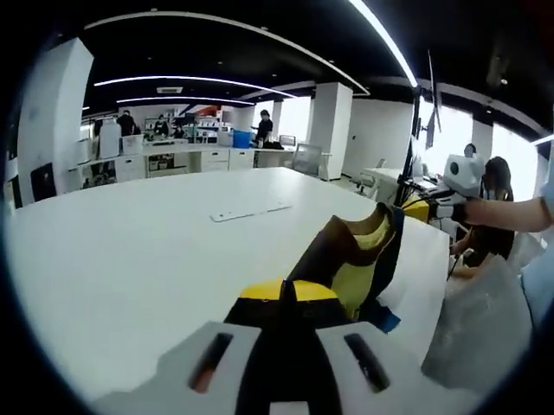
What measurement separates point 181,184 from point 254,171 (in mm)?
495

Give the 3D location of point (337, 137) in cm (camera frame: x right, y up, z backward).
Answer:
(126.7, 160.9, -417.1)

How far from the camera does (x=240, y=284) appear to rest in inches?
11.71

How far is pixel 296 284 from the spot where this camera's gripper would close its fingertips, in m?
0.018

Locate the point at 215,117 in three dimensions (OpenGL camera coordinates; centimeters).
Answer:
(-234.2, 286.5, -527.1)

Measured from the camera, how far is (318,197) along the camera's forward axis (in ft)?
2.656

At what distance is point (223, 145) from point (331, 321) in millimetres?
3015

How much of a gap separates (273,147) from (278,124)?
3.347m

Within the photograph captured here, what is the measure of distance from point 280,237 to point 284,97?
6.171m

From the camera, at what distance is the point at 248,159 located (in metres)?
2.545

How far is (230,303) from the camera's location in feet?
0.832

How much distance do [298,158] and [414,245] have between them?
2837mm

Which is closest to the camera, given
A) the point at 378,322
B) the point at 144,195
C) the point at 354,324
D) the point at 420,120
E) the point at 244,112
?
the point at 354,324

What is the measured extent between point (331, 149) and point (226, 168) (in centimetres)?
277.5

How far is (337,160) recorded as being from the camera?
14.611 feet

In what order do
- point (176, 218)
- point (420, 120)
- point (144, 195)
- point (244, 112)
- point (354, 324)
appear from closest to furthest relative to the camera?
1. point (354, 324)
2. point (176, 218)
3. point (144, 195)
4. point (420, 120)
5. point (244, 112)

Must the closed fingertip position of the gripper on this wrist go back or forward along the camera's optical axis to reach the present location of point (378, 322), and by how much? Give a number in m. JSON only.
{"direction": "forward", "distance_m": 0.105}

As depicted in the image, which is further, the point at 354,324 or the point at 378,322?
the point at 378,322

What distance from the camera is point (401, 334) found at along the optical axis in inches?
7.77

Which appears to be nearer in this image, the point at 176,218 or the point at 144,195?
the point at 176,218

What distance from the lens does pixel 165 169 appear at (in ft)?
12.540

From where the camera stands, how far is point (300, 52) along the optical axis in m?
2.576

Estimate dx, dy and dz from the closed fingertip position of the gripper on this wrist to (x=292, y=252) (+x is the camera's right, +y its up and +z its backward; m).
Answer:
(0.018, -0.065, -0.289)

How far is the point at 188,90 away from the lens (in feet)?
14.961

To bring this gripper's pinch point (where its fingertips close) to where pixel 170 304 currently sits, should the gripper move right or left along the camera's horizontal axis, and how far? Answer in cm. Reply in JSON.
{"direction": "left", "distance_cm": 18.1}

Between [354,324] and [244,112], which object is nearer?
[354,324]

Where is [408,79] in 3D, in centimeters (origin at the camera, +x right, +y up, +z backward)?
(260.3, 262.2, -253.6)
